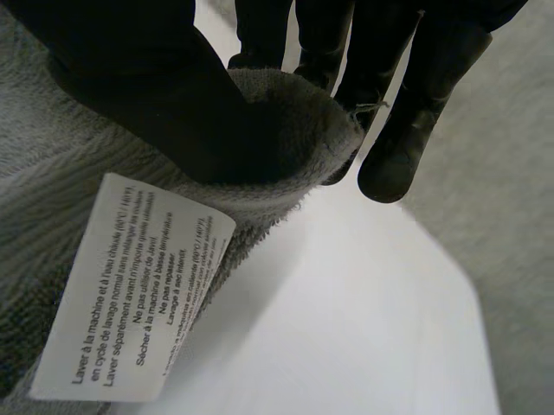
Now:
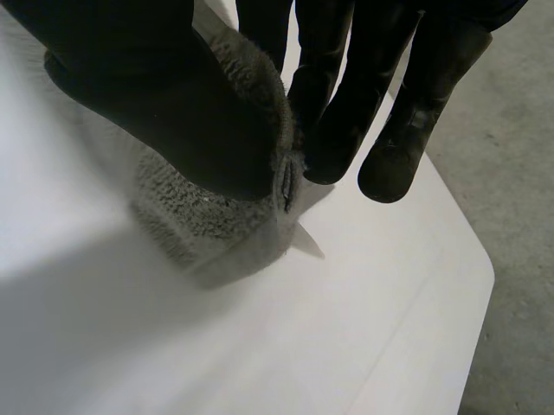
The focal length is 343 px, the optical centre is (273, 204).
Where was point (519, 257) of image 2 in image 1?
[495, 263]
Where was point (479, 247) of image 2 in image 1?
[451, 262]
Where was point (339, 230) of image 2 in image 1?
[289, 306]
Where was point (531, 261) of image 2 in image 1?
[508, 265]
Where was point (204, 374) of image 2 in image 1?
out of view
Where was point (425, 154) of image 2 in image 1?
hidden
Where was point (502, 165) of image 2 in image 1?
[452, 164]
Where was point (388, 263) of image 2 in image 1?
[368, 330]
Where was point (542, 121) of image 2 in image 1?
[481, 108]
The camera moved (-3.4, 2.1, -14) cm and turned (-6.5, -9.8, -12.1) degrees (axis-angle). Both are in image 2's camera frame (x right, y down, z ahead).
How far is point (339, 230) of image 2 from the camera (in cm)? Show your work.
Same point in image 1: (289, 306)
Lens distortion: small
Without the rotation = (289, 306) rotated by (6.5, 9.8, 12.1) degrees = (329, 274)
Parallax in y = 274 − 230 = 44 px
Pixels from centre = 274 − 204 = 70 px
Depth = (focal length × move down − pixels from centre × move ahead) / parallax = (343 × 2.1 − 70 × (-14)) / 44 = (720.3 − (-980)) / 44 = 1700.3 / 44 = 38.6 cm
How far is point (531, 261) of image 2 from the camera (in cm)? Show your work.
Same point in image 1: (508, 265)
Lens distortion: small
Without the rotation = (508, 265) rotated by (6.5, 9.8, 12.1) degrees = (582, 291)
Parallax in x = 582 − 531 = 51 px
Pixels from centre = 582 − 273 = 309 px
Depth = (focal length × move right − pixels from centre × move ahead) / parallax = (343 × (-3.4) − 309 × (-14)) / 51 = (-1166.2 − (-4326)) / 51 = 3159.8 / 51 = 62.0 cm
